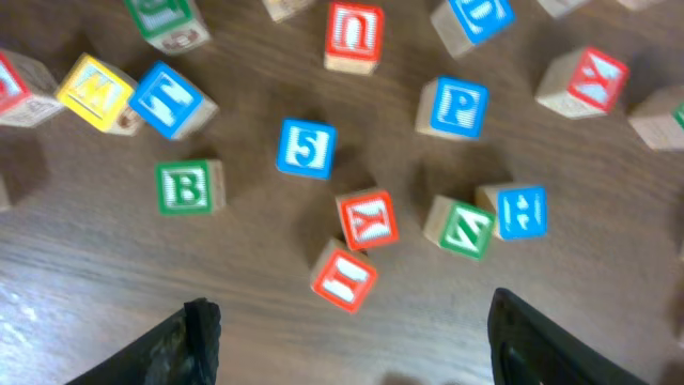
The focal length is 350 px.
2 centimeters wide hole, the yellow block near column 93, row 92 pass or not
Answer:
No
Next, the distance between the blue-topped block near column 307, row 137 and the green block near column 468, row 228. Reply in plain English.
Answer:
~11.2 centimeters
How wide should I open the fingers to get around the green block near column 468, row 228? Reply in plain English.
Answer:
Best guess: 3.0 centimeters.
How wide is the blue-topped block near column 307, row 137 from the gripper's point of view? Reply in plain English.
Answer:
roughly 3.1 centimeters
